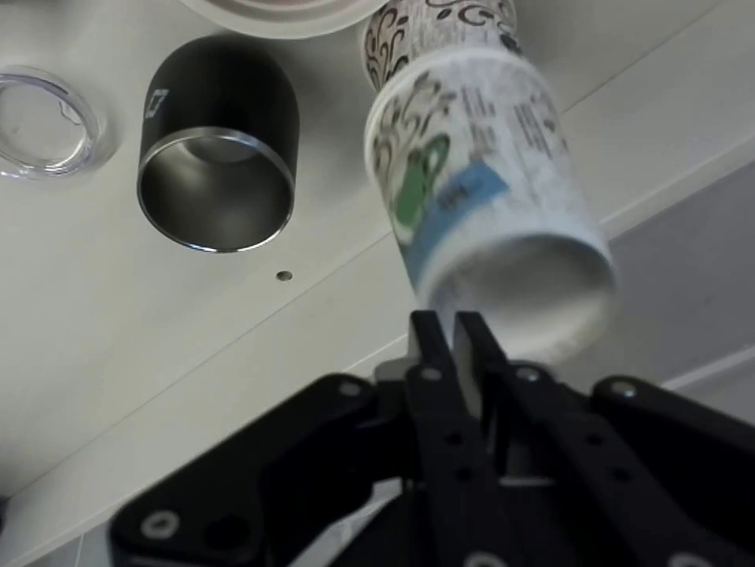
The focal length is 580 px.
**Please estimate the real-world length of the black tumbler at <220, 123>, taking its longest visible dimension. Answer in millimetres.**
around 124 mm

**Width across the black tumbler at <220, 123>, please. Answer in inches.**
Looks like 3.1 in.

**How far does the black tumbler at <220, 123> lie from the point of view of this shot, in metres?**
Its depth is about 0.281 m.

